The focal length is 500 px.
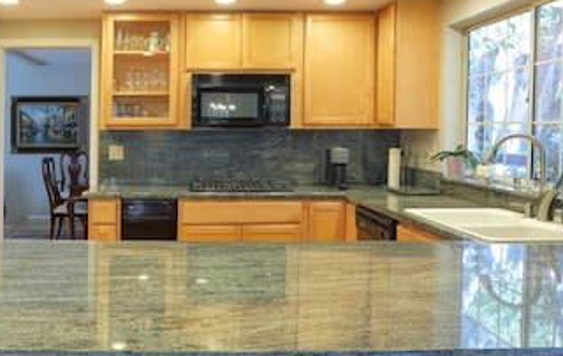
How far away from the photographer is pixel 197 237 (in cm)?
340

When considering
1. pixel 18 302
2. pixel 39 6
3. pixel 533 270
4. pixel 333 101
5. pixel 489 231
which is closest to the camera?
pixel 18 302

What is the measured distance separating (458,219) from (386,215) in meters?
0.35

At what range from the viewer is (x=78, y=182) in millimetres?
6139

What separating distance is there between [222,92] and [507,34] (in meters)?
1.79

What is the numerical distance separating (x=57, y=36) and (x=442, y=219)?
10.1 feet

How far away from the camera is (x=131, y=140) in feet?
12.8

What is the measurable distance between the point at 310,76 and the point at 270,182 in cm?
89

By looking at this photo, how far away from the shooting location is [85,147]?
6616 mm

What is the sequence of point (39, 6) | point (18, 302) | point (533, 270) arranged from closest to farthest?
point (18, 302)
point (533, 270)
point (39, 6)

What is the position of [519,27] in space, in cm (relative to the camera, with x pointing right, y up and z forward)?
(131, 87, 315)

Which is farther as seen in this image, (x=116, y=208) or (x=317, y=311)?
(x=116, y=208)

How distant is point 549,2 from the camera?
287 centimetres

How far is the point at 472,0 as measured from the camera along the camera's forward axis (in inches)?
128

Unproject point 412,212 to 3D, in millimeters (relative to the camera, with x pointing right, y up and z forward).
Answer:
(646, -168, 2832)

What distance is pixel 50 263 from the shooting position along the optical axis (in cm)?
141

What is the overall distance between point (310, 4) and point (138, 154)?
175 cm

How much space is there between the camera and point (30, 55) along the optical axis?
561 cm

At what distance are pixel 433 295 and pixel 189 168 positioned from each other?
2885mm

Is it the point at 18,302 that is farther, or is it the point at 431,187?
the point at 431,187

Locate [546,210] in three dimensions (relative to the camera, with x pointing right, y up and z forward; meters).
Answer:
(1.18, -0.14, 2.66)

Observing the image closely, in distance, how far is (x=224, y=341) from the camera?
3.21 ft

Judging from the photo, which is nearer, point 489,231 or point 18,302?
point 18,302
